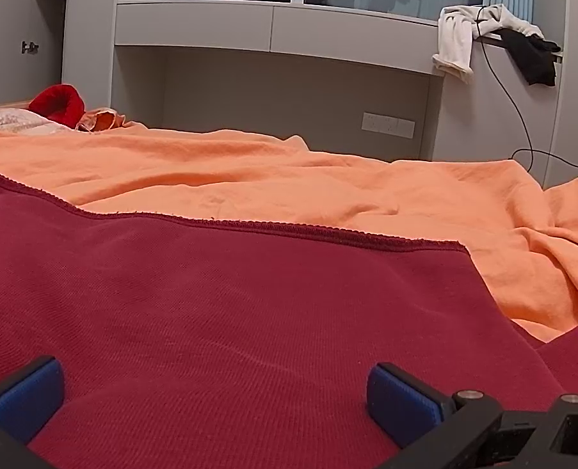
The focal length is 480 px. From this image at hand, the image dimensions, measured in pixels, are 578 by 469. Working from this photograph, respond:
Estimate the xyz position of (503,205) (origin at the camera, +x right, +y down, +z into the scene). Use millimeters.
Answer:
(252, -35, 518)

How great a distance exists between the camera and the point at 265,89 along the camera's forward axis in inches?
86.13

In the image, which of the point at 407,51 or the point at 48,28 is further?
the point at 48,28

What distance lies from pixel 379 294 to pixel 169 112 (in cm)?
223.0

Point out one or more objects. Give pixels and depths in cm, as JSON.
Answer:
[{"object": "garment", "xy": [146, 311], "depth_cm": 20.1}]

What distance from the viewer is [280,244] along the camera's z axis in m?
0.297

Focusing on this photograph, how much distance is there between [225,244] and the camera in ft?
0.948

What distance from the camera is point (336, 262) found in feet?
0.935

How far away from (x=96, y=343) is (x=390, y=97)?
2.115m

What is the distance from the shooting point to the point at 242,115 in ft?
7.353

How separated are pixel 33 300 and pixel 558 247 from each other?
35.0 cm

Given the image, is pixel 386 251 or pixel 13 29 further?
pixel 13 29

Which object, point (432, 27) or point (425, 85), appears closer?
point (432, 27)

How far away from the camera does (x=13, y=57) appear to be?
70.62 inches

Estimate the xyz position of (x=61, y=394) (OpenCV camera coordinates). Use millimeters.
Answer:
(-67, 48, 126)

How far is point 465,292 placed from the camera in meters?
0.270

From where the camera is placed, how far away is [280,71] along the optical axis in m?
2.150

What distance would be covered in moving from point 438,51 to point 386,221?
4.537 ft
